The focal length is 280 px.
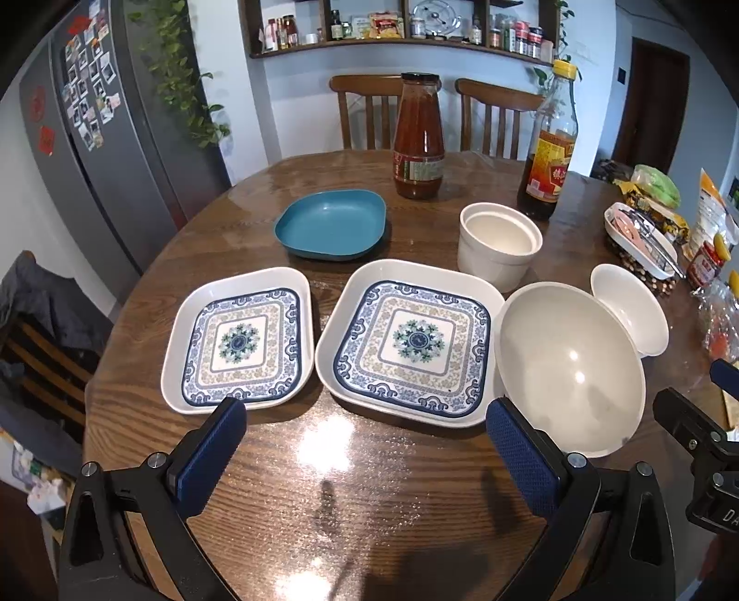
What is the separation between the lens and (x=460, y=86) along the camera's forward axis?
79.3 cm

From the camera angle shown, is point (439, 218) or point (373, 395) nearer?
point (373, 395)

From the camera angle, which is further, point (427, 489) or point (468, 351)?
point (468, 351)

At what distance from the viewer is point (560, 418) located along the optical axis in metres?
0.178

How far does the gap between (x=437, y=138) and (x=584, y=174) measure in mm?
1476

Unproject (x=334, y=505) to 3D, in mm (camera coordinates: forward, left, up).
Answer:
(161, 22, -129)

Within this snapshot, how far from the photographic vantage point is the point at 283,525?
152 millimetres

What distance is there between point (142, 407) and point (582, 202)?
73.0 centimetres

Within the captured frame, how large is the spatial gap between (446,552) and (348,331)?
0.638ft

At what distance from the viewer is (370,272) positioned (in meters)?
0.274

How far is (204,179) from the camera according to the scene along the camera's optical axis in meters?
1.062

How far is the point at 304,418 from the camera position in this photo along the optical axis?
20.3 centimetres

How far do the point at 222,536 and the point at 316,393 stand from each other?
0.463ft

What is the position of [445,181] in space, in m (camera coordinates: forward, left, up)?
(0.420, -0.130, 0.221)

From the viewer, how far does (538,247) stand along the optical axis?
0.218 m

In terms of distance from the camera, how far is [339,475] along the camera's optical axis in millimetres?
175

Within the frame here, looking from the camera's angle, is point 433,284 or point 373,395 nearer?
point 373,395

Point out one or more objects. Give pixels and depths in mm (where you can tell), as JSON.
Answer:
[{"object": "blue square dish", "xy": [330, 224], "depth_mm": 342}, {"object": "red sauce jar", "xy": [418, 138], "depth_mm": 309}, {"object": "dark vinegar bottle", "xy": [549, 143], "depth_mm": 256}, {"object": "big white bowl", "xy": [570, 364], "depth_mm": 201}, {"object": "white round pot", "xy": [499, 243]}, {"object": "small patterned square plate", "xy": [240, 340], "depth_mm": 246}]
